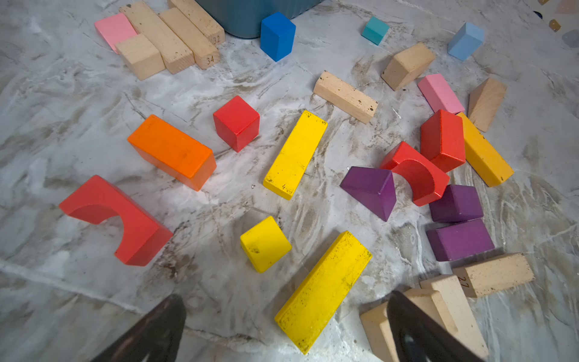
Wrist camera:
If the rule is 'grab the yellow bar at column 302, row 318 unless it is closer to the camera than the teal cube at column 377, row 28', should the yellow bar be grabbed? Answer in JSON.
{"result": "no"}

If this photo were rotated 180 degrees, which would then sit nearer the top edge, the yellow bar or the red arch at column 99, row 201? Answer in JSON.
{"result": "the yellow bar"}

Going left to right through the image, is the teal cube at column 377, row 28 the first of the red arch and the teal cube at column 377, row 28 you would count? Answer in JSON.
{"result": "no"}

To keep the red arch in the shot while discarding one half, left or right, which half goes? Answer in JSON.
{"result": "right"}

Suppose a sound pulse were emitted from the camera. Which would it hit later, the teal cube at column 377, row 28 or the red arch? Answer in JSON.
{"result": "the teal cube"}

Taking max over x of the image's centre point and the teal cube at column 377, row 28, which would be picked, the centre or the object? Answer in JSON.
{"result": "the object"}

